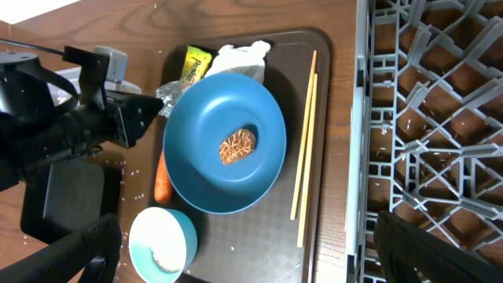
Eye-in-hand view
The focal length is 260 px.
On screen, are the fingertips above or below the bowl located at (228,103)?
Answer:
Below
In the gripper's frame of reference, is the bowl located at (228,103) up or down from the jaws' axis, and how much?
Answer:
Down: 46 mm
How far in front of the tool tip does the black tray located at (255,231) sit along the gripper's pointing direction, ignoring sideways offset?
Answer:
Around 216 mm
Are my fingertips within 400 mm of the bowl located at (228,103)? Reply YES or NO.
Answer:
YES
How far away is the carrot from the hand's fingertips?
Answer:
Around 371 mm
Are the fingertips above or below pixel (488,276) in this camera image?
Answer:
Above
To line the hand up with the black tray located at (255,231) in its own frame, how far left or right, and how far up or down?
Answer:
Right: 9 mm / down: 209 mm
